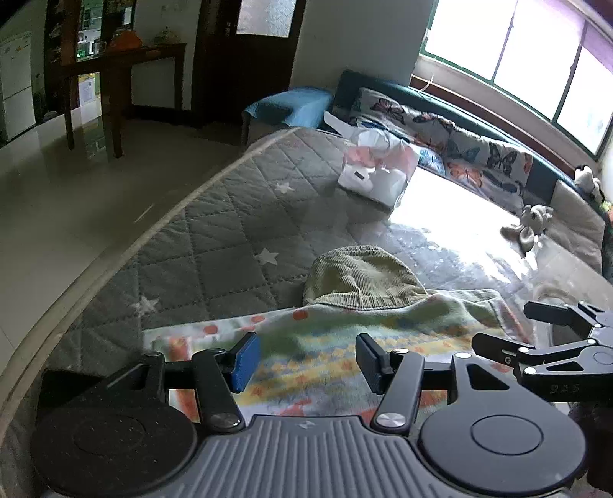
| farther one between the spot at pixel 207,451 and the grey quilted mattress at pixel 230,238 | The grey quilted mattress at pixel 230,238 |
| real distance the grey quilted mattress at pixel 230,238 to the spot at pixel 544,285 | 46 centimetres |
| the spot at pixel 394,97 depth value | 143 centimetres |
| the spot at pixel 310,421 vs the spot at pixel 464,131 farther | The spot at pixel 464,131 |
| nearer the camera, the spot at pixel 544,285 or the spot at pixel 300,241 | The spot at pixel 300,241 |
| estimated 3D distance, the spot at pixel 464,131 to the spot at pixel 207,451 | 181 centimetres |
